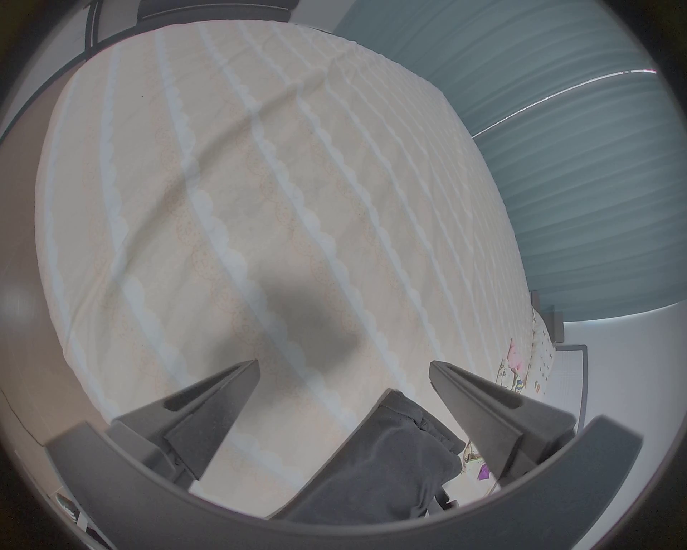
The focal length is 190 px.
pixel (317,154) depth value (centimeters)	17.9
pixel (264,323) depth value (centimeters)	13.1
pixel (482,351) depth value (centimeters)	33.5
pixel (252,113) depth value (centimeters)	14.2
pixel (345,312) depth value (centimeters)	17.0
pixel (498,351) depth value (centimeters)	40.1
